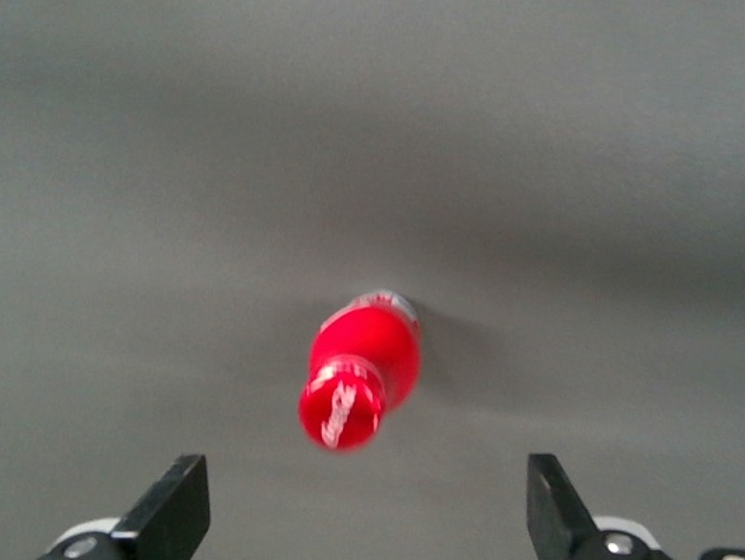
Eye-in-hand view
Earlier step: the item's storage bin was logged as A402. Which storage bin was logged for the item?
Bin A402

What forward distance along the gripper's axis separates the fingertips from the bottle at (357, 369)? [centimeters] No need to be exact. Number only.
4

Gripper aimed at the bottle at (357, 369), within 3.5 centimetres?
Yep

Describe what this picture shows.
A red bottle with white lettering on its cap stands on a plain grey surface, seen from above. Two dark gripper fingers reach in from the bottom corners, and neither is touching the bottle.

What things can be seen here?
A red bottle, a grey surface and two black gripper fingers are in view.

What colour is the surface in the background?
The surface is plain grey.

